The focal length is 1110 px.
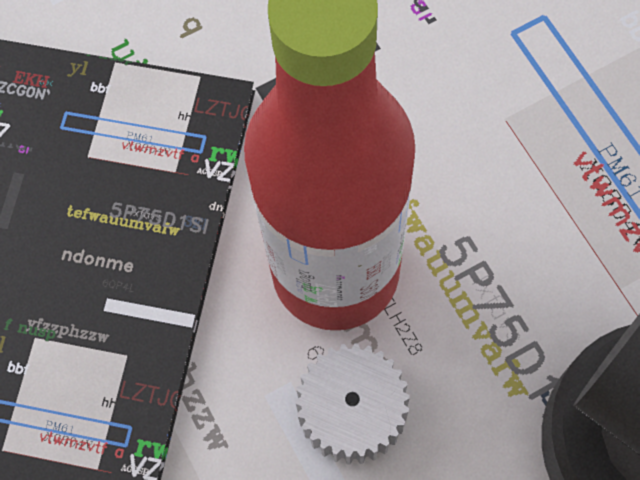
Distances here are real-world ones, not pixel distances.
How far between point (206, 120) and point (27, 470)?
0.181 meters

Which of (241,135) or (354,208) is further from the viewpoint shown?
(241,135)

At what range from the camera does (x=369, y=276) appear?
44.2cm

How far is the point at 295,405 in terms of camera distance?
19.60 inches

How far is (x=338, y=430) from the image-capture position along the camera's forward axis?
47.0cm

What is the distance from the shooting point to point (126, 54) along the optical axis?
55.9 centimetres

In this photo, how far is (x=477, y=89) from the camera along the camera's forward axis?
547 mm

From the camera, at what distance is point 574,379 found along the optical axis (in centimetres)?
46.3

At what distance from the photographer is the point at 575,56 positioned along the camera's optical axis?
551mm

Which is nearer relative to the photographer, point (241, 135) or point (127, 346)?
point (127, 346)

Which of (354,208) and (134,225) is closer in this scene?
(354,208)

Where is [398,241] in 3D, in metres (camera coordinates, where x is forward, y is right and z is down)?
(0.435, 0.031, 0.001)

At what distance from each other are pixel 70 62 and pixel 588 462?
307mm

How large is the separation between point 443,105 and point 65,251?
0.194 meters

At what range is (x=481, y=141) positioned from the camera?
1.764 feet

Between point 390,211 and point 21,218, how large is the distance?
0.211m

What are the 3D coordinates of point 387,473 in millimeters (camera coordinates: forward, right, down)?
(487, 30, 102)
